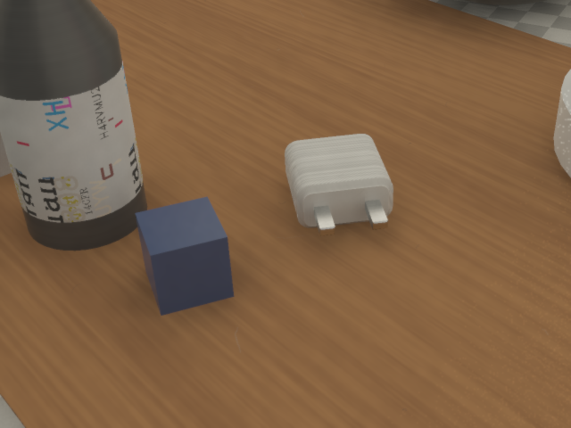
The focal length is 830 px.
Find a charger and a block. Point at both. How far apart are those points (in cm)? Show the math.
Charger: pixel (338, 182), depth ≈ 35.0 cm
Block: pixel (185, 255), depth ≈ 30.8 cm
Gap across the image ≈ 6.6 cm
Depth gap = 35.0 - 30.8 = 4.2 cm
Straight-line distance = √(gap across the image² + depth gap²) = √(6.6² + 4.2²) = 7.8 cm
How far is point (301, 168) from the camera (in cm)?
36.0
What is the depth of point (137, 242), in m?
0.359
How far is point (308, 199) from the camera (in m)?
0.349
